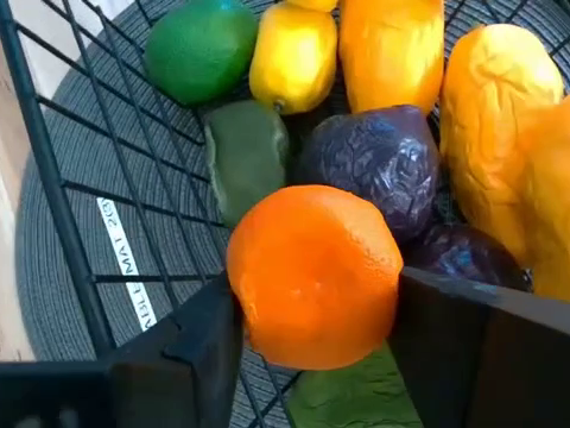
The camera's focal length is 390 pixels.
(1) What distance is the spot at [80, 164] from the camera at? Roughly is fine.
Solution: about 24 centimeters
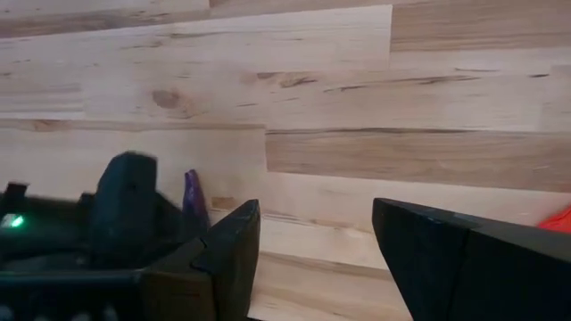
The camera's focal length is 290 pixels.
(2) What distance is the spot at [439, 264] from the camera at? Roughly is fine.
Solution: about 7 centimeters
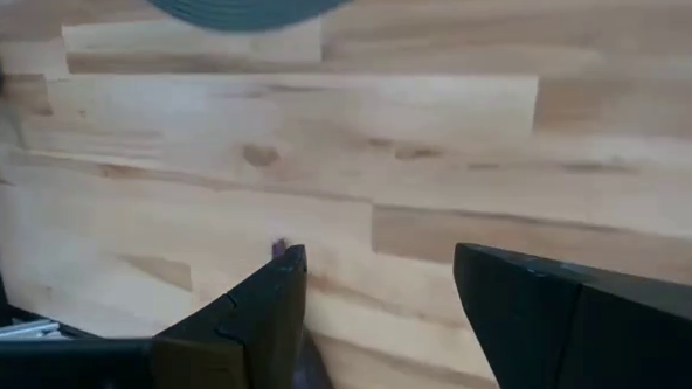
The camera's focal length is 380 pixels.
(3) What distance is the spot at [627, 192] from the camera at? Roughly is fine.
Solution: about 22 centimeters
